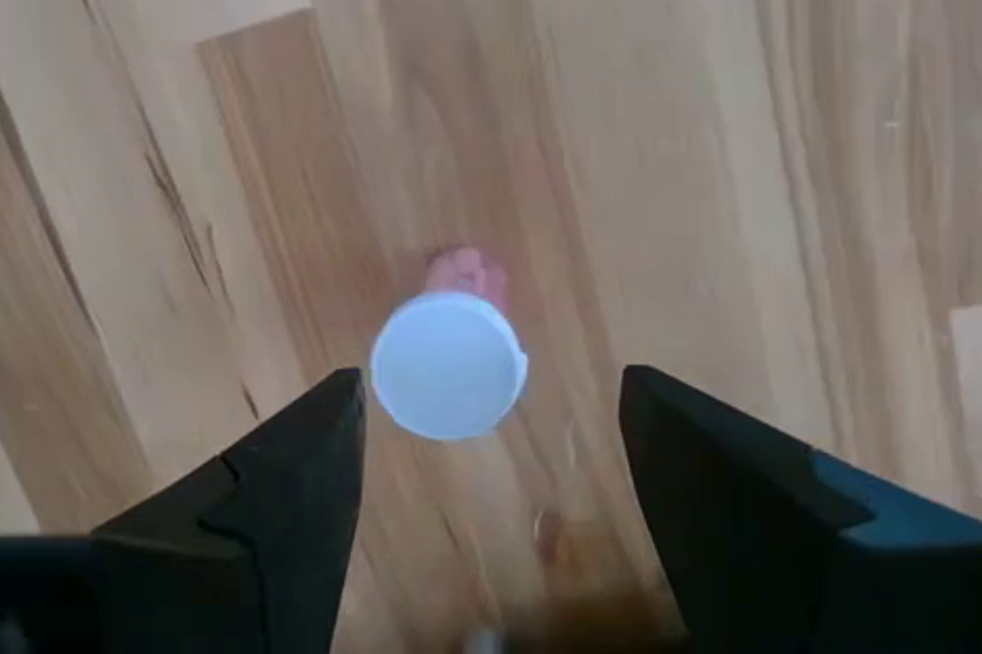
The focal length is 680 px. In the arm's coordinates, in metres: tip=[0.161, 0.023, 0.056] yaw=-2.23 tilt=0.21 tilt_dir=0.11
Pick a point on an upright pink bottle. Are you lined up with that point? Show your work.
Upright pink bottle: at (450, 365)
Going straight down, the gripper lands at: (507, 376)
Gap right in the picture: about -0.010 m
Gap up in the picture: about 0.001 m
Picture right, in the arm's axes = (cos(yaw), sin(yaw)) = (cos(-2.23), sin(-2.23)) = (-0.612, -0.790)
Picture up, in the arm's axes = (-sin(yaw), cos(yaw)) = (0.790, -0.612)
Move = gap right * picture right + gap up * picture up = -0.010 * (-0.612, -0.790) + 0.001 * (0.790, -0.612) = (0.007, 0.007) m
Goal = tip + move = (0.161, 0.023) + (0.007, 0.007) = (0.168, 0.030) m
Distance to move = sqrt(0.007^2 + 0.007^2) = 0.010 m
Lined up (within 0.02 m)? 0.010 < 0.02, so yes
